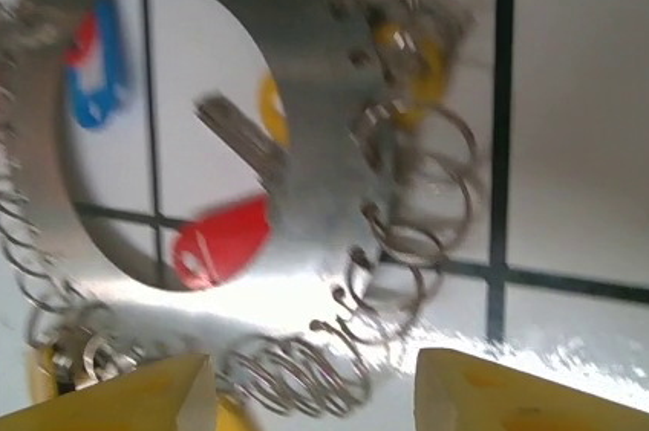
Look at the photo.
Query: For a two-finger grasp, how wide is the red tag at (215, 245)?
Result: The red tag at (215, 245) is approximately 0.018m in width.
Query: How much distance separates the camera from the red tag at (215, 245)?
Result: The red tag at (215, 245) sits 0.166m from the camera.
